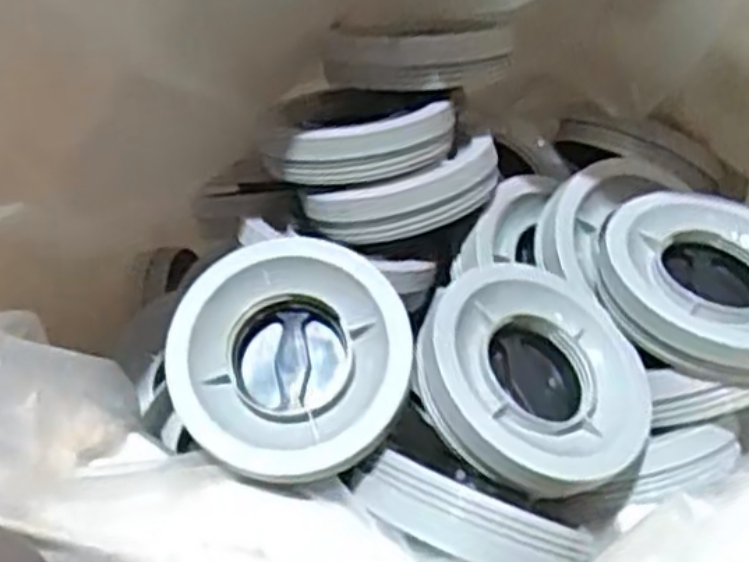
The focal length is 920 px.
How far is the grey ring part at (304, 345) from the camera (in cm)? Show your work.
Opposite edges: (163, 360), (413, 360)
Real span ≈ 13.9 cm
Span in pixels = 413 - 163 = 250 px
Distance = focal length · real span / span in pixels = 920 · 13.9 / 250 = 51.2 cm
